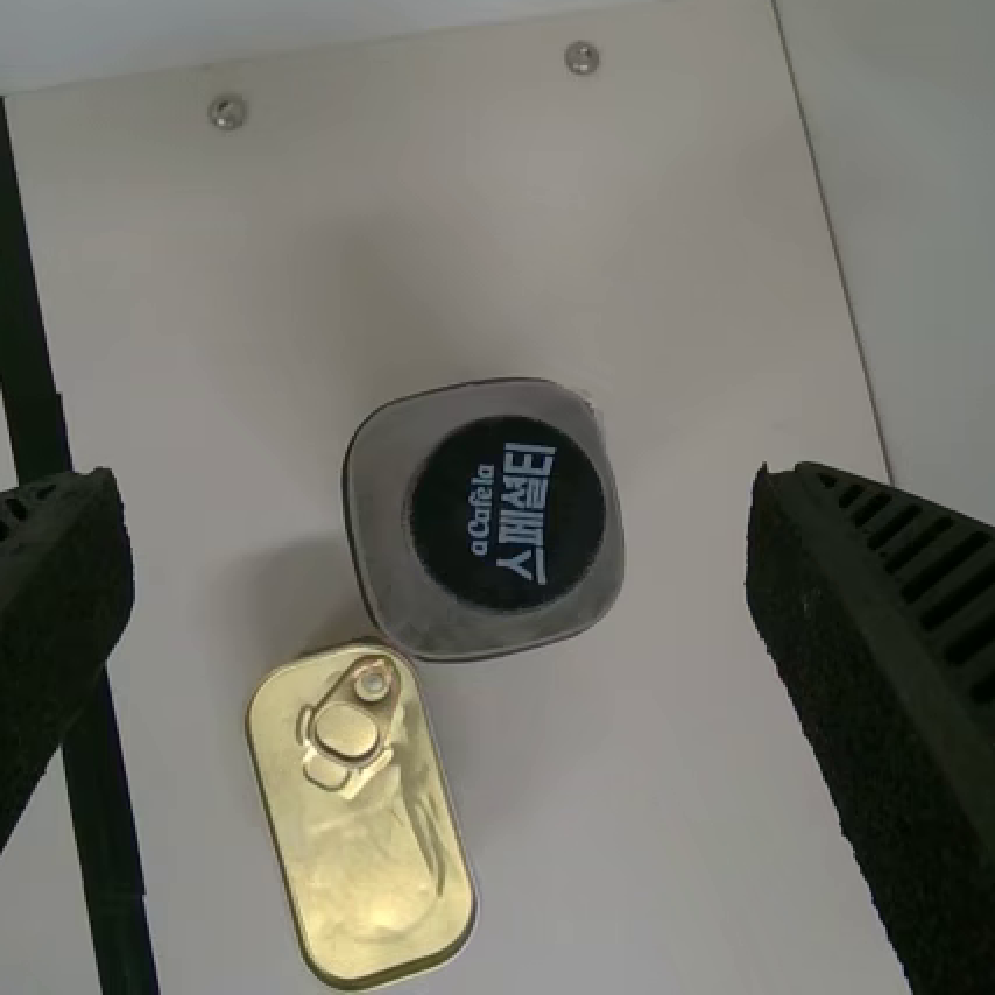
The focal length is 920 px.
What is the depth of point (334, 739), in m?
0.281
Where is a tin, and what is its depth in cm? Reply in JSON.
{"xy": [360, 821], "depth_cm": 27.8}
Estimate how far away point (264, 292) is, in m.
0.338
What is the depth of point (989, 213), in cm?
28.0
